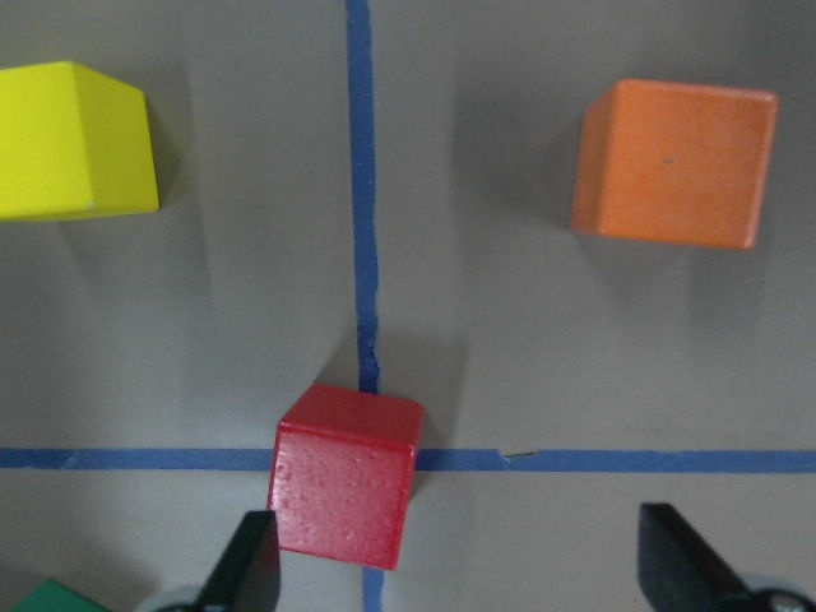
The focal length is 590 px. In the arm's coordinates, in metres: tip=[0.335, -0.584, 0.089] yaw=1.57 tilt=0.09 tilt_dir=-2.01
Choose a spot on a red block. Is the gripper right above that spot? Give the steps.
Red block: pixel (347, 443)
Going straight down, the gripper lands at: (457, 425)
Error right in the image ≈ -0.038 m
Error up in the image ≈ 0.007 m (measured parallel to the ground, though from here the point appears below the landing spot)
Image right, in the arm's axes = (cos(yaw), sin(yaw)) = (cos(1.57), sin(1.57)) = (0.001, 1.000)
Image up, in the arm's axes = (-sin(yaw), cos(yaw)) = (-1.000, 0.001)
Move = error right × image right + error up × image up = -0.038 × (0.001, 1.000) + 0.007 × (-1.000, 0.001) = (-0.007, -0.038) m
Goal = tip + move = (0.335, -0.584) + (-0.007, -0.038) = (0.328, -0.622) m
Distance to move = √((-0.007)² + (-0.038)²) = 0.039 m
Lined up (within 0.02 m)? 0.039 ≥ 0.02, so no
